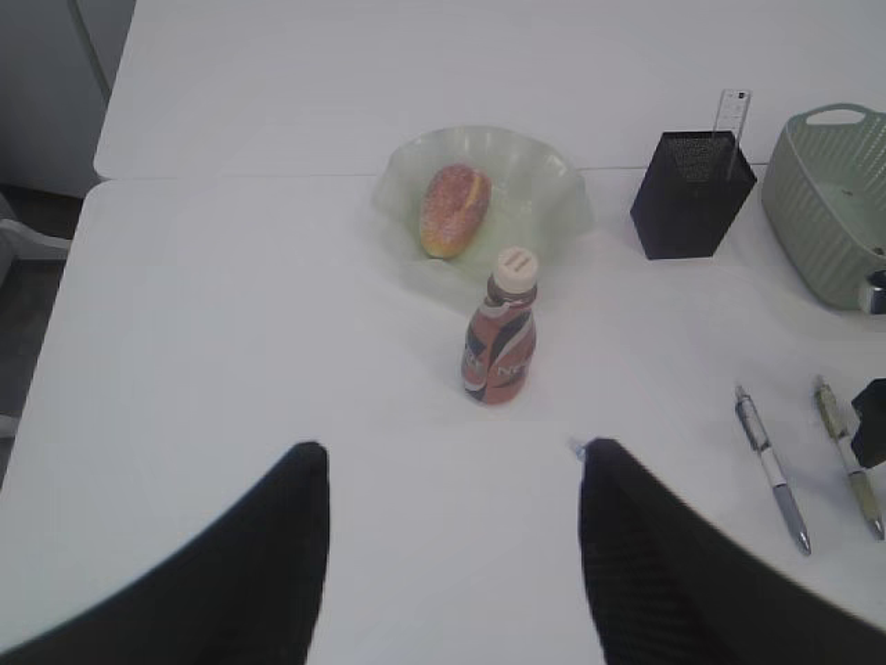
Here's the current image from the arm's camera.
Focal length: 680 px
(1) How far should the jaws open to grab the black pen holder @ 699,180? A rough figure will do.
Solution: The real width of the black pen holder @ 699,180 is roughly 92 millimeters.
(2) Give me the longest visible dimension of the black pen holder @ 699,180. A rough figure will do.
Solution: At full length, the black pen holder @ 699,180 measures close to 131 millimeters.
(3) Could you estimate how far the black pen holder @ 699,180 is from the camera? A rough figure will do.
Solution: The black pen holder @ 699,180 lies at roughly 646 millimeters from the camera.
